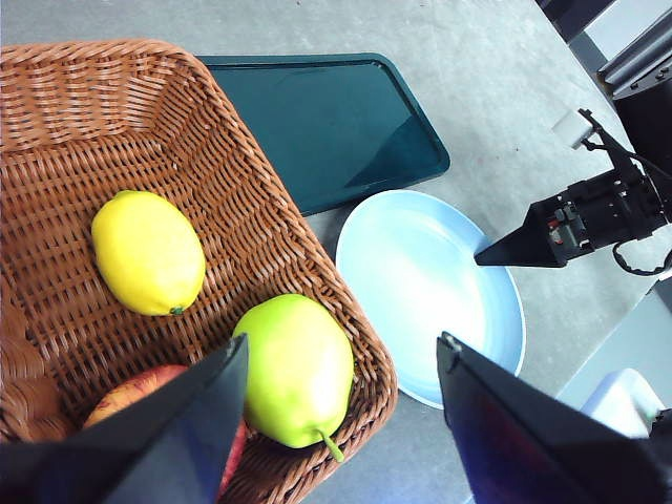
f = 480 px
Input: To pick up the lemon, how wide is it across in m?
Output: 0.073 m
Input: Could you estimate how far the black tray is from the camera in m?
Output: 0.447 m
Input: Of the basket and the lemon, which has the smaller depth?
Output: the lemon
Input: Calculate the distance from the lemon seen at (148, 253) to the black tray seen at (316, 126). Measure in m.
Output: 0.237 m
